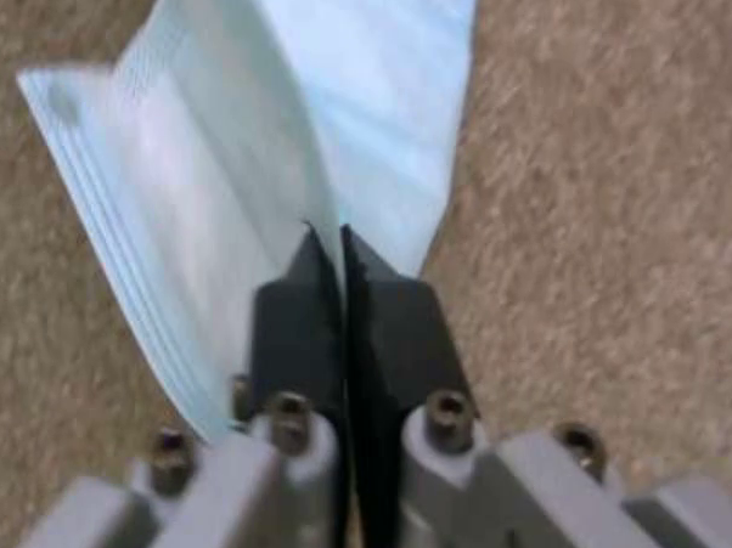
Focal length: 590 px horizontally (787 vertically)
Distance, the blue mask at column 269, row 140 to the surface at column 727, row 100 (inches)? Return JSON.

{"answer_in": 5.7}

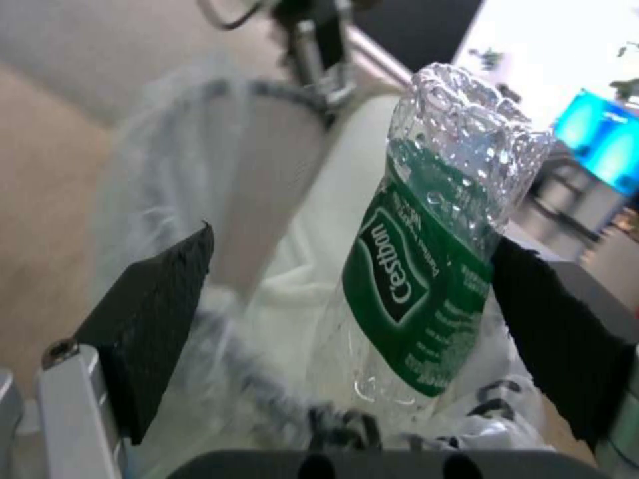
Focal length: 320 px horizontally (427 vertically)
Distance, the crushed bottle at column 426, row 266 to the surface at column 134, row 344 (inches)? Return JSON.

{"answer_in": 3.5}

